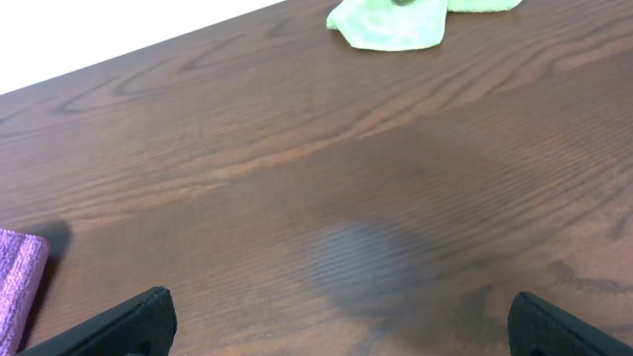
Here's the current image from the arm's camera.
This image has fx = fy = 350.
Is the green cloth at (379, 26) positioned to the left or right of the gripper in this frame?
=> right
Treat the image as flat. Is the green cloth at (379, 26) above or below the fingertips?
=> above
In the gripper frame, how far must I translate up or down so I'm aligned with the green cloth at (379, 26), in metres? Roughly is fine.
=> 0.08 m up
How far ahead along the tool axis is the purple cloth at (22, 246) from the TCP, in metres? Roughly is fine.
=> 0.19 m
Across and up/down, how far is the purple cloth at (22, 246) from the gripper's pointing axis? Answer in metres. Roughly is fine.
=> 0.29 m left; 0.11 m down
